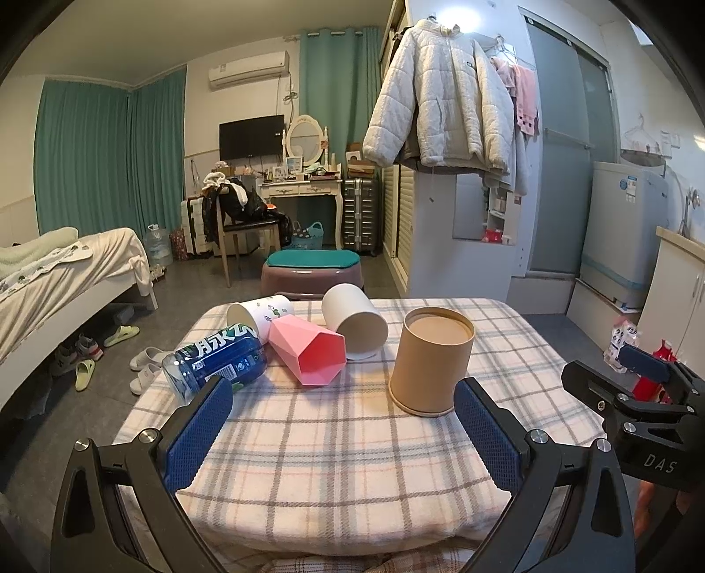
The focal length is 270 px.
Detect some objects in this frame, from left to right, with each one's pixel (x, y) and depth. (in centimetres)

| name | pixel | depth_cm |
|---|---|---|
| green slipper | [123, 333] | 121.6 |
| blue plastic water bottle | [235, 353] | 26.9 |
| black television | [255, 137] | 234.2 |
| white cup | [258, 314] | 34.0 |
| wooden chair | [271, 225] | 175.5 |
| brown plastic stool | [293, 282] | 81.2 |
| white cup | [347, 311] | 32.7 |
| black suitcase | [361, 229] | 238.3 |
| brown cardboard cup | [435, 346] | 22.6 |
| white quilted jacket | [465, 119] | 83.2 |

